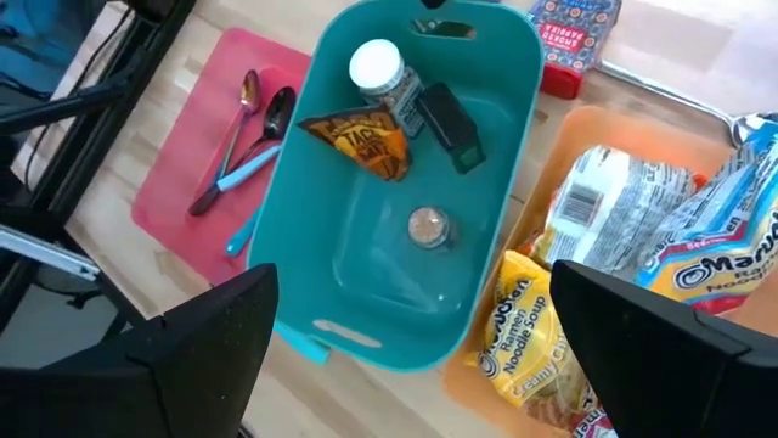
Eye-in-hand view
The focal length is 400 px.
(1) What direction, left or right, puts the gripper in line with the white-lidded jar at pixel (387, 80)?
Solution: left
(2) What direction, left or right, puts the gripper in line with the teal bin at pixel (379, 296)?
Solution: left
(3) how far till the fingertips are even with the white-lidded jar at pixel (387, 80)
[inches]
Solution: 9.7 in
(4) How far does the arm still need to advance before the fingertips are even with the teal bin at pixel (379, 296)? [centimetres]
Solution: 25.4 cm
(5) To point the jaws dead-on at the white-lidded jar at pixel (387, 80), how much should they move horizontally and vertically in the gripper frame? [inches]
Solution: 0.4 in left; 1.8 in up
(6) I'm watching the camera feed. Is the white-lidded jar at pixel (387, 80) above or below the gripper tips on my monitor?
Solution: above
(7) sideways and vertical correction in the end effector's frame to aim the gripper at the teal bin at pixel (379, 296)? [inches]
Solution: 0.7 in left; 6.4 in down
